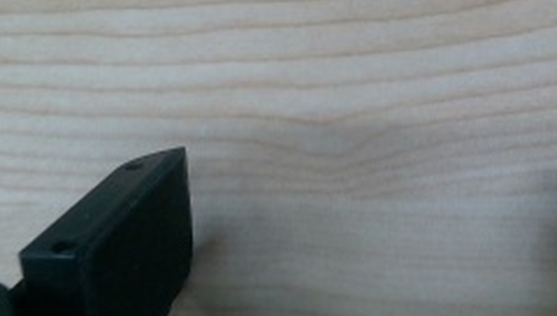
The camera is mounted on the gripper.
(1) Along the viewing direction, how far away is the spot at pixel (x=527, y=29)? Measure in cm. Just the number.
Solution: 12.5
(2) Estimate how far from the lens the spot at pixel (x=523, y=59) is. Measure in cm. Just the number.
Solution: 12.1
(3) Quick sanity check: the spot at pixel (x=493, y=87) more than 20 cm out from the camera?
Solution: No
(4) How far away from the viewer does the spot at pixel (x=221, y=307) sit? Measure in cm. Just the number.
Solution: 10.1
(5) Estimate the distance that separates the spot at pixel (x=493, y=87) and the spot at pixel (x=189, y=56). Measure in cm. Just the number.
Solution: 7.6
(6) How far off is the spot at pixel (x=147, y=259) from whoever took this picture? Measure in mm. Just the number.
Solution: 77
